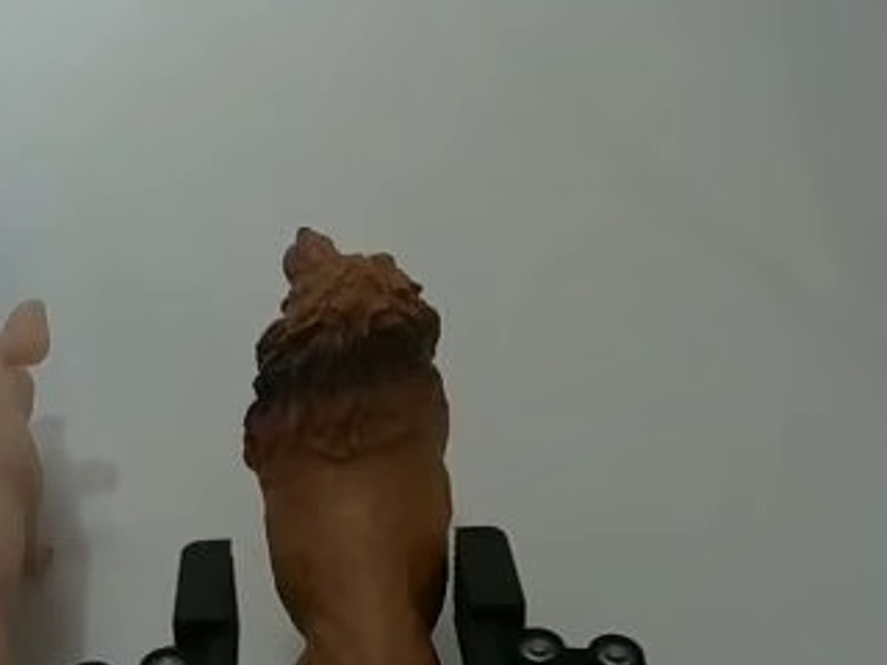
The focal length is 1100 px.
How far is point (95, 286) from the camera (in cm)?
28.1
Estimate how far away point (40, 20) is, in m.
0.376
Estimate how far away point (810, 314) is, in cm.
27.3
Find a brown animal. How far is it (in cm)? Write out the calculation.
Position in the image: (347, 425)
Edges: (266, 514), (449, 508)
Size in pixels = sqrt((449 - 266)^2 + (514 - 508)^2) = 183 px
Physical size: about 2.8 cm
Distance from the camera = focal length * physical size / size in pixels = 1100 * 2.8 / 183 = 16.8 cm
